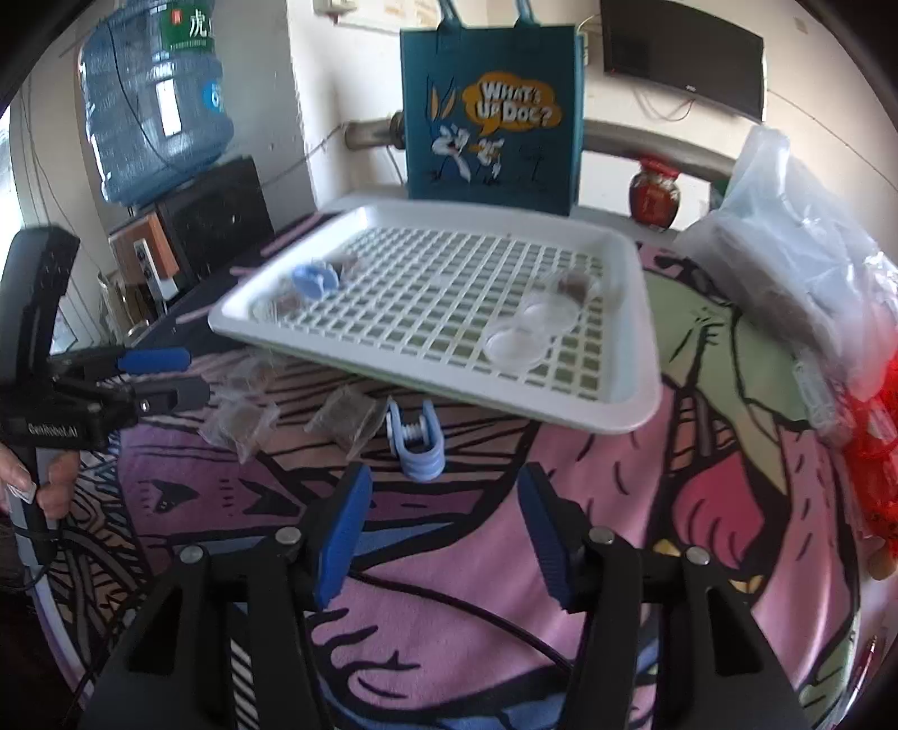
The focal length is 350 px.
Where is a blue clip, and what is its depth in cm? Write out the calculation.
Pixel: (422, 467)
Edge pixels: (389, 441), (443, 438)
Apparent span = sqrt((443 - 389)^2 + (441 - 438)^2) = 54 px
Real span ≈ 2.6 cm
Depth = focal length * real span / apparent span = 350 * 2.6 / 54 = 16.9 cm
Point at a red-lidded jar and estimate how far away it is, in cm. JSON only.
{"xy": [653, 188], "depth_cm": 37.4}
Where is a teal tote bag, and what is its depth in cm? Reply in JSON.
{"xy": [491, 100], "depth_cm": 36.1}
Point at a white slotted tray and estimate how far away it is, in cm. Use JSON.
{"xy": [444, 269], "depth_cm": 29.1}
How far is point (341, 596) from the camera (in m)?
0.124
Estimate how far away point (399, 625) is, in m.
0.115
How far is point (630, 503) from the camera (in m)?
0.145
